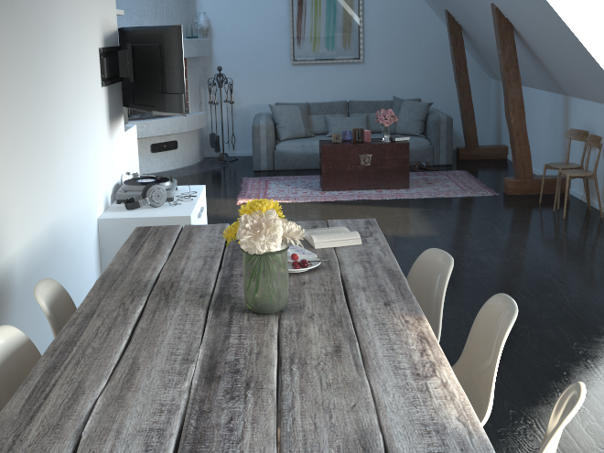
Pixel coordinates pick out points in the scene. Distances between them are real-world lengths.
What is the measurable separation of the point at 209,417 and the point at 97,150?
367 centimetres

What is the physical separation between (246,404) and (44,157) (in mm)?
2541

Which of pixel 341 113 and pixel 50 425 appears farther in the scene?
pixel 341 113

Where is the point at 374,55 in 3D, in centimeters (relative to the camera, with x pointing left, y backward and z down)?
(-97, -1079, -229)

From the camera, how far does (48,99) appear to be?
165 inches

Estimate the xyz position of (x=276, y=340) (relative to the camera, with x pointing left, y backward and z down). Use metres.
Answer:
(0.07, -2.39, 0.33)

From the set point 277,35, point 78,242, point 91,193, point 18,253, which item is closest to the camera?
point 18,253

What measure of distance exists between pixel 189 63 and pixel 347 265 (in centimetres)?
767

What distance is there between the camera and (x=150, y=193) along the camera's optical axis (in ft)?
17.9

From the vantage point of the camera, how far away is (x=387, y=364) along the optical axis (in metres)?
2.19

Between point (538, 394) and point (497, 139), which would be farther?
point (497, 139)

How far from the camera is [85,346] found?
237cm

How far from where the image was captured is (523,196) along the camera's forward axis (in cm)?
801

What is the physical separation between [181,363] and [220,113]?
8922 millimetres

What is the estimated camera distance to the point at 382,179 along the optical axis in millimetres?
8483

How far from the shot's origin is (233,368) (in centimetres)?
219

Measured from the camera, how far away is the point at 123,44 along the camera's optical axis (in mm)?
6131

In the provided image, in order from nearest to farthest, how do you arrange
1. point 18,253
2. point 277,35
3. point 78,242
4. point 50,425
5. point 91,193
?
point 50,425 < point 18,253 < point 78,242 < point 91,193 < point 277,35

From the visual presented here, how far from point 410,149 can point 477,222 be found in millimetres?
2968

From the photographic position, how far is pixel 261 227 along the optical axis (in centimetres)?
246

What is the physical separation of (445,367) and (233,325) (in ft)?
2.24

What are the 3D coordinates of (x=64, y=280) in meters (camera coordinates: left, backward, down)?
(1.30, -4.43, 0.29)
